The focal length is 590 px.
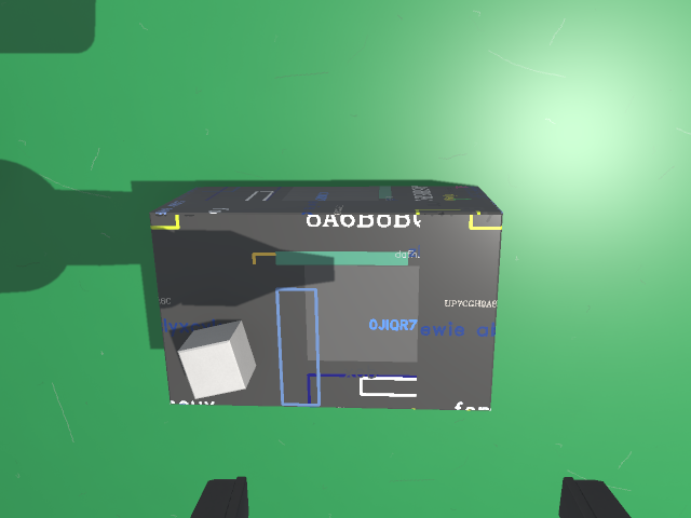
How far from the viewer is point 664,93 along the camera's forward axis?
28.2 centimetres

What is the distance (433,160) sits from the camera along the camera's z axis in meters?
0.297

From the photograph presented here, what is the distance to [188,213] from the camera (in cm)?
24.5

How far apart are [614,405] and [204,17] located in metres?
0.300

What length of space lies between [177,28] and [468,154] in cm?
15.6

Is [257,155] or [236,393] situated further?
[257,155]

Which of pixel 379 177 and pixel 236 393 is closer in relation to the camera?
pixel 236 393

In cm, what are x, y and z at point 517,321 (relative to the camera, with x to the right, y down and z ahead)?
(9.4, 3.4, 31.9)

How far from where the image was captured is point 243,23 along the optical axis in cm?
28.5

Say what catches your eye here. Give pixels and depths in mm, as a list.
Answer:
- block [217, 359]: 237 mm
- box [336, 291]: 250 mm

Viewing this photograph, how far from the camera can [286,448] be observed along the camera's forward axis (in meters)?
0.351

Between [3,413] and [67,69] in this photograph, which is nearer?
[67,69]

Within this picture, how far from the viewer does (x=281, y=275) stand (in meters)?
0.249

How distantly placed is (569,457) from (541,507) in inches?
1.49

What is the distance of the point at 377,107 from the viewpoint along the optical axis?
29.2 cm

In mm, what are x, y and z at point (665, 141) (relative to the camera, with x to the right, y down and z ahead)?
(157, -58, 288)

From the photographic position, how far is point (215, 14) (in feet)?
0.933

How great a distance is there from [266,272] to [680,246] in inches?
8.40
